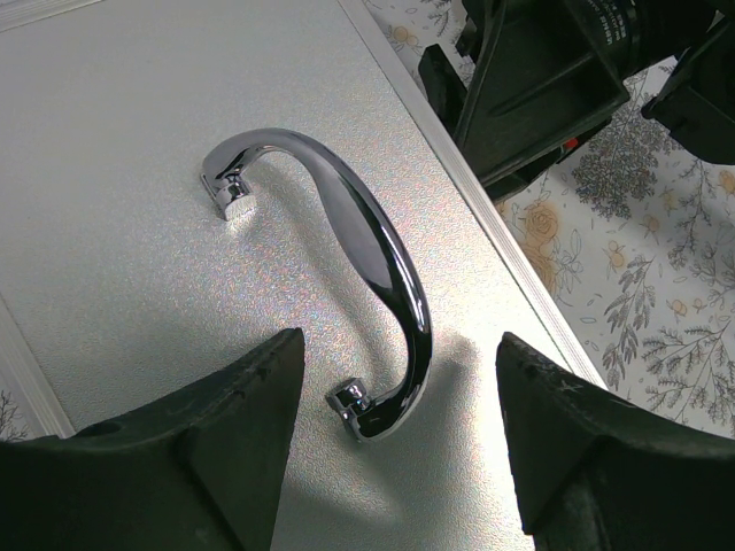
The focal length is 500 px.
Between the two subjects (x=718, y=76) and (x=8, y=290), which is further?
(x=718, y=76)

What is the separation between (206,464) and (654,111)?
302 millimetres

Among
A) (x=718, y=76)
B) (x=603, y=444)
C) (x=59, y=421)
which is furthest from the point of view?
(x=718, y=76)

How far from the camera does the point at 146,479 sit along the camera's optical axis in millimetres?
62

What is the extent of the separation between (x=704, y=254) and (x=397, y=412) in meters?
0.360

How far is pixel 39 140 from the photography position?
0.526ft

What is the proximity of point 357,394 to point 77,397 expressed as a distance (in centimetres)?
7.9

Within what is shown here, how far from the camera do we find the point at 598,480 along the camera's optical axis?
68 mm

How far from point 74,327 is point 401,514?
112 millimetres

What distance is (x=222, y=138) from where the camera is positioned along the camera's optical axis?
0.547 ft

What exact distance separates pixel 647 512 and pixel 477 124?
0.558 ft

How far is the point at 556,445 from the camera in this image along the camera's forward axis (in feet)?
0.285

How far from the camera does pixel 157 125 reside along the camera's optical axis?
6.54 inches

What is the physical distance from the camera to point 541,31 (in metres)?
0.205

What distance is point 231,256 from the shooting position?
15.6 centimetres

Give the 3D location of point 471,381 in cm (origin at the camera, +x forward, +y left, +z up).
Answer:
(15.9, -3.4, -3.5)

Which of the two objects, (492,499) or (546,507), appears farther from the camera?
(492,499)

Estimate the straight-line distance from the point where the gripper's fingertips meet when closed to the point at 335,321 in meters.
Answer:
0.021

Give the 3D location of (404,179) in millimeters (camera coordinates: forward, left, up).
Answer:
(175, -14, 34)

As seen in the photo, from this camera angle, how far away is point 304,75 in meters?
0.178

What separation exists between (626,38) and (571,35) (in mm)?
64

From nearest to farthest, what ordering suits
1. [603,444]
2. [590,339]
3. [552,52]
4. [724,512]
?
[724,512]
[603,444]
[552,52]
[590,339]

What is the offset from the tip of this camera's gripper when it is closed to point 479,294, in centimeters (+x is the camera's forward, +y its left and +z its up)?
(2.0, -3.0, 1.4)

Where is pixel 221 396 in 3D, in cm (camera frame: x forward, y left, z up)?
(9.4, 2.7, -2.3)

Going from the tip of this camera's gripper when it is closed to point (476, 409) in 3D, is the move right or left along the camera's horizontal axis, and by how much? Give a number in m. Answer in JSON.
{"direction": "right", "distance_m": 0.026}

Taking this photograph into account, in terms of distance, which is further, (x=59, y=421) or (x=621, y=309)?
(x=621, y=309)

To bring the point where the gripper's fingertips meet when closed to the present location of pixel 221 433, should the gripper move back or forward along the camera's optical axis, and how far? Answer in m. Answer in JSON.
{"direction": "back", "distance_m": 0.063}
